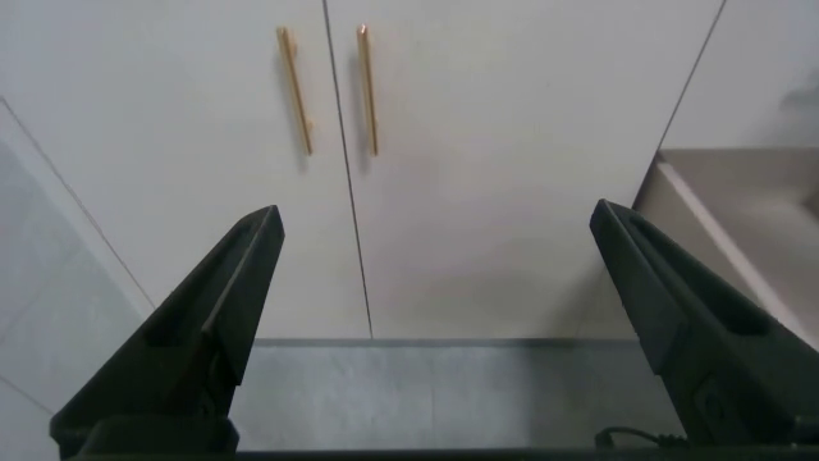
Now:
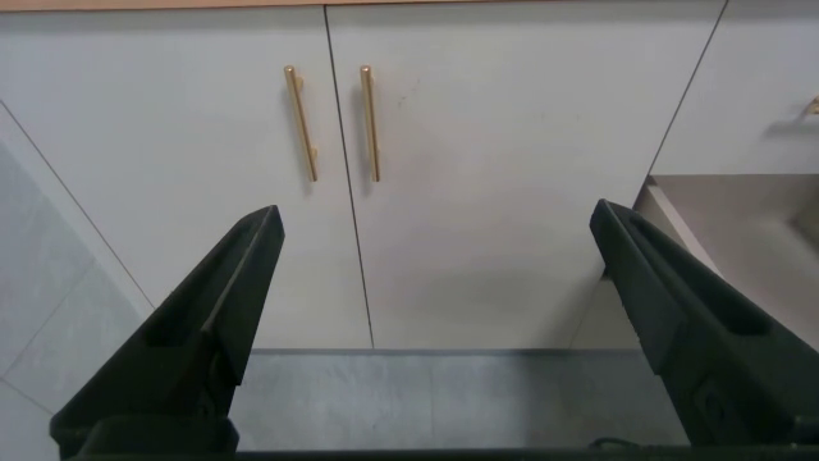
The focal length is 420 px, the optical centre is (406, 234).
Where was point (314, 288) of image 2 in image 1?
[310, 273]
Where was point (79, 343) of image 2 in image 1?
[66, 329]
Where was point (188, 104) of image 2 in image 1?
[177, 72]
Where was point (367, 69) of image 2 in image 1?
[364, 31]
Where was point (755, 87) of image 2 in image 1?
[771, 53]
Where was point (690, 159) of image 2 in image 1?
[701, 133]
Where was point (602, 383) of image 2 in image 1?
[607, 375]
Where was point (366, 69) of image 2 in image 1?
[363, 31]
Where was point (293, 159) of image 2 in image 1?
[287, 132]
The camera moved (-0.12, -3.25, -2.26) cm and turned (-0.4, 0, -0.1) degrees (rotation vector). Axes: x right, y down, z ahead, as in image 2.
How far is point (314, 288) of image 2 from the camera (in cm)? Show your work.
In image 1: (310, 273)
Lens distortion: small
Without the rotation = (310, 273) rotated by (0.4, 0, 0.1) degrees = (310, 270)
Disparity in y = 270 - 288 = -18 px
Pixels from centre = 270 - 234 = 36 px
Depth = (focal length * move down - pixels from centre * move ahead) / disparity = (420 * (-3.25) - 36 * (-2.26)) / (-18) = (-1365 - (-81.36)) / (-18) = -1283.64 / (-18) = 71.3 cm
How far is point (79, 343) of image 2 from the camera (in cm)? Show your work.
In image 1: (66, 329)
Lens distortion: small
Without the rotation = (66, 329) rotated by (0.4, 0, 0.1) degrees = (66, 325)
Disparity in y = 325 - 343 = -18 px
Pixels from centre = 325 - 234 = 91 px
Depth = (focal length * move down - pixels from centre * move ahead) / disparity = (420 * (-3.25) - 91 * (-2.26)) / (-18) = (-1365 - (-205.66)) / (-18) = -1159.34 / (-18) = 64.4 cm
